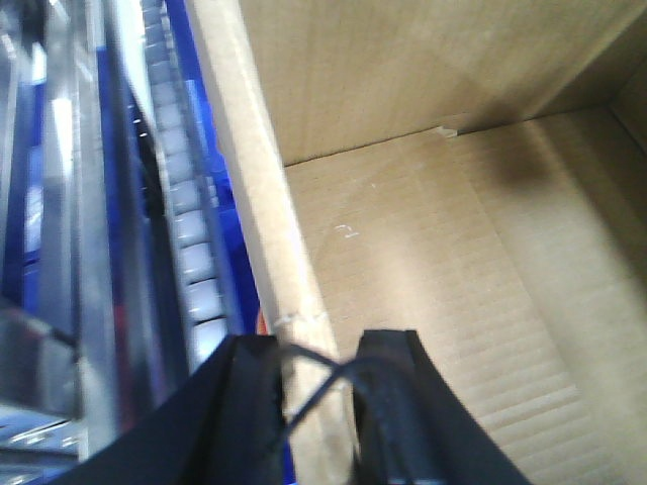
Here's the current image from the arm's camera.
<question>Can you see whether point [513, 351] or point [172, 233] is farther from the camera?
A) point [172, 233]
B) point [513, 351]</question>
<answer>A</answer>
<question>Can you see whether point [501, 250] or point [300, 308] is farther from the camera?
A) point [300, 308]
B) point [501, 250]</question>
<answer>B</answer>
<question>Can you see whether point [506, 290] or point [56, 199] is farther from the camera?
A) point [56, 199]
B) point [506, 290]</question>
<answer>A</answer>
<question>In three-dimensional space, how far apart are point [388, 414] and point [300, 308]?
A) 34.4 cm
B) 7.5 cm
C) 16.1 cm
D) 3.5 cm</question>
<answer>D</answer>
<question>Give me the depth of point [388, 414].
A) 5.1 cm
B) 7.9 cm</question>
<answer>B</answer>
